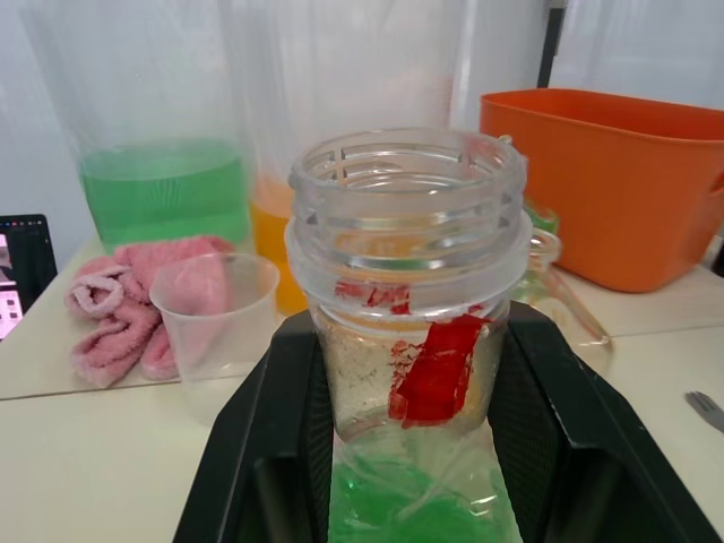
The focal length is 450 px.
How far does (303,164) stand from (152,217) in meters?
0.403

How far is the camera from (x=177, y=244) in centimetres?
36.7

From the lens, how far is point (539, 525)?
64 millimetres

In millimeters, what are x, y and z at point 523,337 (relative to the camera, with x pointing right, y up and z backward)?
(26, -11, -71)

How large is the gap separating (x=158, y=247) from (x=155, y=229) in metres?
0.070

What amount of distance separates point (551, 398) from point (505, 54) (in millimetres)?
822

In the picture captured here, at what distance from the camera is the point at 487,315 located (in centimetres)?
6.7

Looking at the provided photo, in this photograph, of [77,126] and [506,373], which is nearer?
[506,373]

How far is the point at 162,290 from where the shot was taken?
0.278 meters

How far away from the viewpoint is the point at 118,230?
45.0 cm

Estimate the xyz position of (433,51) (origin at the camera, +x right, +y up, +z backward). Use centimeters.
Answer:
(5.4, 16.2, -32.7)

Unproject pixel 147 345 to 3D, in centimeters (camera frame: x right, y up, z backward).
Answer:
(-15.2, -5.3, -31.8)

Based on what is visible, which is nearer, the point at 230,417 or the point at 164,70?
the point at 230,417

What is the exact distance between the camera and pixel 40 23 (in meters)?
0.323

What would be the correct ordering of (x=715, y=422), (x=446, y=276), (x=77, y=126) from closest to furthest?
(x=446, y=276), (x=715, y=422), (x=77, y=126)

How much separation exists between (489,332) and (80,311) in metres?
0.352

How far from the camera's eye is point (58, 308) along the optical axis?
1.287ft

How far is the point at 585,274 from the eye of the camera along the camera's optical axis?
42.9 cm

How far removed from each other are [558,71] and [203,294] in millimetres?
749

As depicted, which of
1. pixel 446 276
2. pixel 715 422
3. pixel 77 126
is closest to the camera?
pixel 446 276

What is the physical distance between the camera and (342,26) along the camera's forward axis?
0.913 feet
